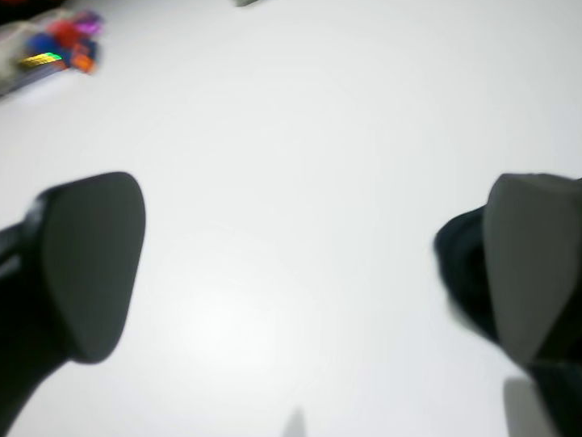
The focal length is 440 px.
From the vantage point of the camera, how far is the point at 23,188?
0.448 metres

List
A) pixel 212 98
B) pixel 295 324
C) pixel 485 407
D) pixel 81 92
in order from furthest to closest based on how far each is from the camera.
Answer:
pixel 81 92, pixel 212 98, pixel 295 324, pixel 485 407

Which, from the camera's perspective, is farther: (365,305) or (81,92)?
(81,92)

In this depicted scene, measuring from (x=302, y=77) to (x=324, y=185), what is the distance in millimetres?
138

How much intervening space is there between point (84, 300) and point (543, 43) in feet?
1.003

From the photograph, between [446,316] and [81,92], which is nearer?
[446,316]

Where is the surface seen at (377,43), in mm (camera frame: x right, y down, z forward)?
(70, -140, 356)

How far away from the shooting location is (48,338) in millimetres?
72

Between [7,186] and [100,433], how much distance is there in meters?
0.342

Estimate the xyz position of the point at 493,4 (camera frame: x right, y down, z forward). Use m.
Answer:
(0.153, -0.160, 0.326)

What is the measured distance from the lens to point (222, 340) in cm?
22.3

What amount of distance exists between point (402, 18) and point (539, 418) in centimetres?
32.5

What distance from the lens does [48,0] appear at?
0.865 m

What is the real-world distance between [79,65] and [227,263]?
480 millimetres

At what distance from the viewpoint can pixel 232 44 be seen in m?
0.477

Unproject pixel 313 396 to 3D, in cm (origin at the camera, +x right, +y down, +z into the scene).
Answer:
(1.0, 7.6, 18.3)

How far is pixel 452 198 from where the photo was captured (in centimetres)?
22.2

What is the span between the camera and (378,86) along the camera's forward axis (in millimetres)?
316

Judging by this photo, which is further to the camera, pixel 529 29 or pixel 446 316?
pixel 529 29

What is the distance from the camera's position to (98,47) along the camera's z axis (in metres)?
0.664

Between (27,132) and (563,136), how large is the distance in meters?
0.558

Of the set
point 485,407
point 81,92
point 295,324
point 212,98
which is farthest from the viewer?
point 81,92

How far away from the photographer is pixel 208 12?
573 millimetres
